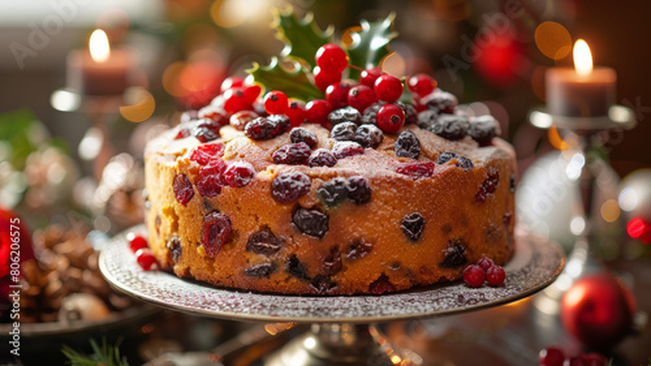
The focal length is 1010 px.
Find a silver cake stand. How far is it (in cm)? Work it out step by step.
Pixel: (333, 313)
Opposite edges: (119, 289), (560, 270)
Apparent span = √((560 − 119)² + (289 − 270)²) = 441 px
Physical span ≈ 24.8 cm
Depth = focal length × physical span ÷ apparent span = 1010 × 24.8 ÷ 441 = 56.8 cm
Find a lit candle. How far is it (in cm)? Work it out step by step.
Pixel: (580, 86)
Opposite edges: (547, 107), (612, 69)
Apparent span = √((612 − 547)² + (107 − 69)²) = 75 px
Physical span ≈ 5.2 cm
Depth = focal length × physical span ÷ apparent span = 1010 × 5.2 ÷ 75 = 70.0 cm
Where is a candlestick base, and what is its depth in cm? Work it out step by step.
Pixel: (587, 194)
Opposite edges: (556, 314), (590, 119)
Apparent span = √((590 − 556)² + (314 − 119)²) = 198 px
Physical span ≈ 14.1 cm
Depth = focal length × physical span ÷ apparent span = 1010 × 14.1 ÷ 198 = 71.9 cm
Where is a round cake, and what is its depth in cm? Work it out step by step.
Pixel: (330, 189)
Opposite edges: (147, 194), (512, 186)
Apparent span = √((512 − 147)² + (194 − 186)²) = 365 px
Physical span ≈ 20.6 cm
Depth = focal length × physical span ÷ apparent span = 1010 × 20.6 ÷ 365 = 57.0 cm
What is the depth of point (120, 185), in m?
0.809
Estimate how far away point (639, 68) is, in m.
0.905
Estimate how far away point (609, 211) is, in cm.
80.8
